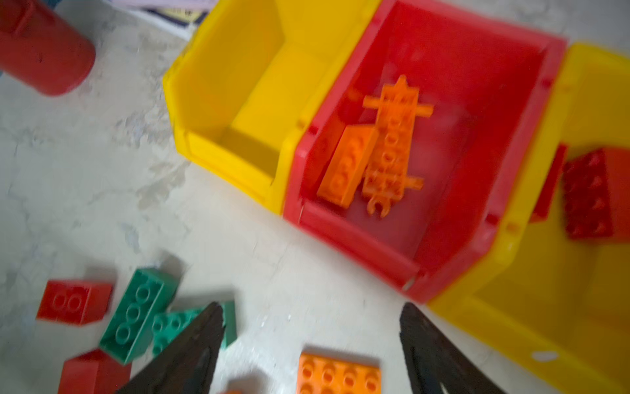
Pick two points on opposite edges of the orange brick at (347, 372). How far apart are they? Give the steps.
True span ≈ 6.4 cm
Opposite edges: (297, 372), (381, 372)
Apparent span = 381 − 297 = 84 px
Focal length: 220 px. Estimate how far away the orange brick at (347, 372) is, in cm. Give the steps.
Depth = focal length × true span / apparent span = 220 × 6.4 / 84 = 16.8 cm
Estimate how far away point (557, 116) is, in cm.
12.7
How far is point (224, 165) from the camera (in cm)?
19.2
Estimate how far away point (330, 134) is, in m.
0.161
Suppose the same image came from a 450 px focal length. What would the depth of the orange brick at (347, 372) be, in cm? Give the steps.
Depth = focal length × true span / apparent span = 450 × 6.4 / 84 = 34.3 cm
